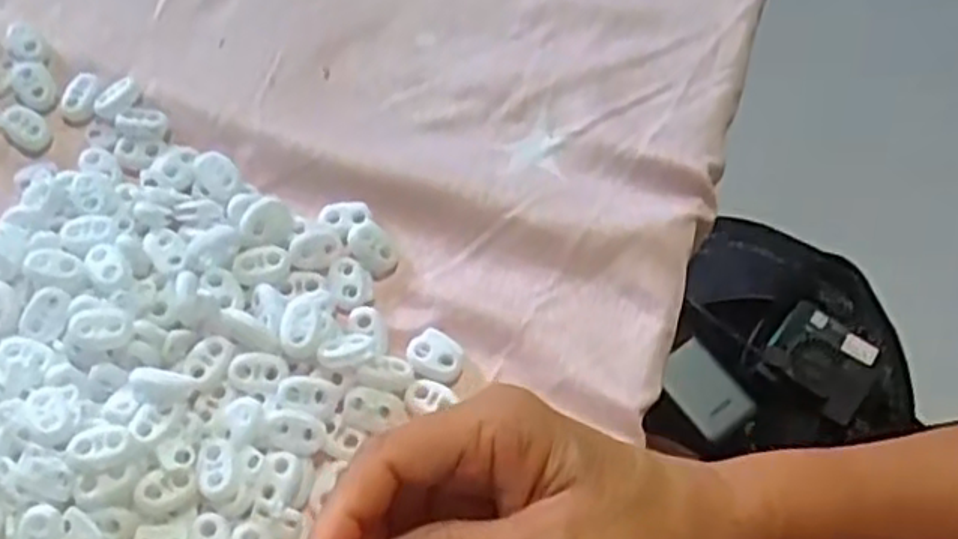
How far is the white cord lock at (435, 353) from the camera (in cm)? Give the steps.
Edges: (409, 341), (462, 370)
Physical size ≈ 2.3 cm
Size in pixels = sqrt((462 - 409)^2 + (370 - 341)^2) = 60 px
Focal length ≈ 920 px
Distance = focal length * physical size / size in pixels = 920 * 2.3 / 60 = 35.3 cm
